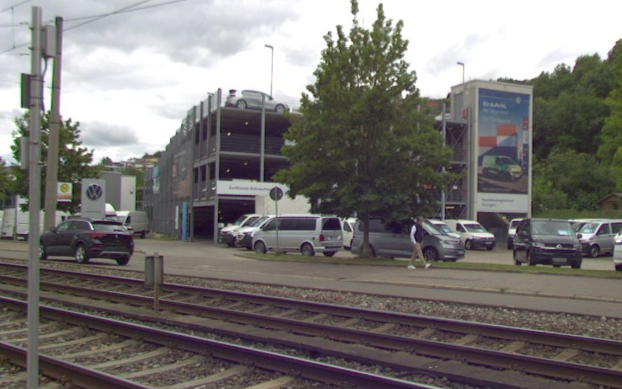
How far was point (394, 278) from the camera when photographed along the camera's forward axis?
61.2 feet

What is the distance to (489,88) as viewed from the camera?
145 ft

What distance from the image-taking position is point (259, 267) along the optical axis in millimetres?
23498

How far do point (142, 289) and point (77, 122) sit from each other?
99.9 ft

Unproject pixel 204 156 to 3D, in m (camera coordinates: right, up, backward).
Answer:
(-7.18, 2.55, -43.96)

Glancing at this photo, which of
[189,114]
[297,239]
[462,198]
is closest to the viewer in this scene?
[297,239]

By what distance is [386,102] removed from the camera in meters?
22.2

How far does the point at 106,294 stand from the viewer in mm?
11597

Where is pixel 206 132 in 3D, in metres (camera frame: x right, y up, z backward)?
(-7.94, 4.62, -49.38)

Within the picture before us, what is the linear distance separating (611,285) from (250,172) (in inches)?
1469

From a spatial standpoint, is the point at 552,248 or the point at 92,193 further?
the point at 92,193

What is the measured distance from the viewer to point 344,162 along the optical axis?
22197mm

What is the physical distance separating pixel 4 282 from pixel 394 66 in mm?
16541

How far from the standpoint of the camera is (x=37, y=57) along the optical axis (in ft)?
13.0

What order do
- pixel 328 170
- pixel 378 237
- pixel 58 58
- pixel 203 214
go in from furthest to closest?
pixel 203 214
pixel 58 58
pixel 378 237
pixel 328 170

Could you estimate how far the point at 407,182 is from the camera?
936 inches

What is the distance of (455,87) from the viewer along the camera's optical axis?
45906 millimetres

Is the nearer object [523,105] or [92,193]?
[92,193]

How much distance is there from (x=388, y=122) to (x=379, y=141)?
3.87 feet

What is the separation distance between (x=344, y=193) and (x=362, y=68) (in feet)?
16.8

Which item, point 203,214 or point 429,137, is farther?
point 203,214

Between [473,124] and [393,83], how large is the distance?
20.5 m

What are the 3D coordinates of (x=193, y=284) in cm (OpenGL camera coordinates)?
(-248, -185, -1372)
